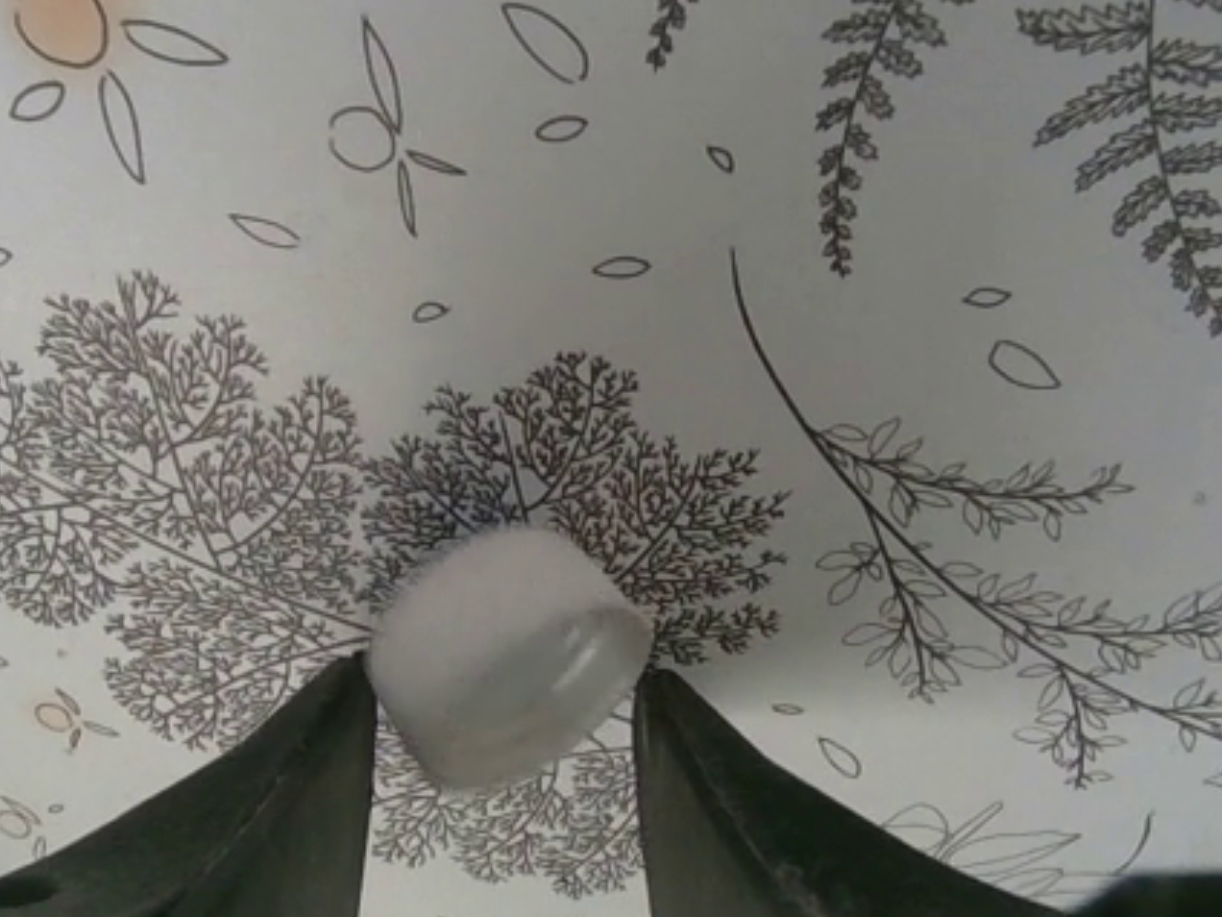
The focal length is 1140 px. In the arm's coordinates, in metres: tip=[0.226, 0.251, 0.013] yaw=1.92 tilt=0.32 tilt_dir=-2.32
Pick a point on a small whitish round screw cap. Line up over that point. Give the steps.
Small whitish round screw cap: at (505, 647)
Going straight down, the gripper lands at: (502, 686)
Offset right in the picture ≈ 0.003 m
Offset up in the picture ≈ 0.016 m
Picture right, in the arm's axes = (cos(yaw), sin(yaw)) = (cos(1.92), sin(1.92)) = (-0.342, 0.940)
Picture up, in the arm's axes = (-sin(yaw), cos(yaw)) = (-0.940, -0.342)
Move = offset right × picture right + offset up × picture up = 0.003 × (-0.342, 0.940) + 0.016 × (-0.940, -0.342) = (-0.016, -0.003) m
Goal = tip + move = (0.226, 0.251) + (-0.016, -0.003) = (0.210, 0.248) m
Length of the move = √((-0.016)² + (-0.003)²) = 0.016 m
Already lined up (within 0.02 m)? 0.016 < 0.02, so yes
